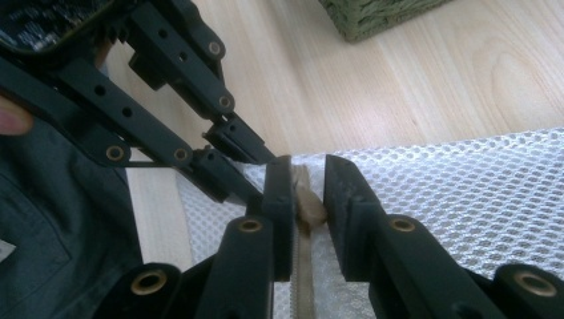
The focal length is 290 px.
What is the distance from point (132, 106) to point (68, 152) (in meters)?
0.22

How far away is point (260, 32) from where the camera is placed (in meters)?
0.21

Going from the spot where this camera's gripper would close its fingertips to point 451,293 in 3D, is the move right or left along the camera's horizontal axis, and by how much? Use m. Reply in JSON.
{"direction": "right", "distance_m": 0.020}

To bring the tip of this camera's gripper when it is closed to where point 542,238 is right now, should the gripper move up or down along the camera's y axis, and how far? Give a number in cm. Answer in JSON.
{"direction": "down", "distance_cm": 2.9}

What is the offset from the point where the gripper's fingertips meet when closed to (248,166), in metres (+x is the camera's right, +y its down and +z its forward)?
(-0.025, -0.003, 0.025)

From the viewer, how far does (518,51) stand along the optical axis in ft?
0.60

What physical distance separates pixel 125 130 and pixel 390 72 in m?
0.16

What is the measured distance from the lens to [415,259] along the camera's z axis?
0.184ft

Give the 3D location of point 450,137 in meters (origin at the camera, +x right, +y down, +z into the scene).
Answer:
(0.103, -0.013, 0.176)

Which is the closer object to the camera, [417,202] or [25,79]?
[25,79]

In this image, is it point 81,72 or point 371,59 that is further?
point 371,59

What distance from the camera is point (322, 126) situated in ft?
0.62

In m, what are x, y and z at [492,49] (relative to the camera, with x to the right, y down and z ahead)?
(0.137, -0.071, 0.186)

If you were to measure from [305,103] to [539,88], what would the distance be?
14.3 cm

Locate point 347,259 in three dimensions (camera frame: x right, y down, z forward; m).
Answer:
(0.017, 0.025, 0.073)

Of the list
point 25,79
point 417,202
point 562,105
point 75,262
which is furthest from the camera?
point 75,262

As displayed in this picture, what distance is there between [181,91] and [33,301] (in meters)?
0.22

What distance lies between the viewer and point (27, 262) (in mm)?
225

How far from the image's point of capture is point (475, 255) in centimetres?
12.8

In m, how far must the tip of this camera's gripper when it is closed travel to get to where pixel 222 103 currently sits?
0.05

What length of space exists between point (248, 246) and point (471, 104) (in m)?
0.18

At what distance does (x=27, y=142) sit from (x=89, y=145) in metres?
0.24

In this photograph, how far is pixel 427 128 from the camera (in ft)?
0.59

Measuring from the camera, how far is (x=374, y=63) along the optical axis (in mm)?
194

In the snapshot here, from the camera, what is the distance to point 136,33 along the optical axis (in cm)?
11.2

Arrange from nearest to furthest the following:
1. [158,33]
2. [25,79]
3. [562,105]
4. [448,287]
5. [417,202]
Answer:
[448,287]
[25,79]
[158,33]
[417,202]
[562,105]

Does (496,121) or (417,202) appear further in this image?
(496,121)
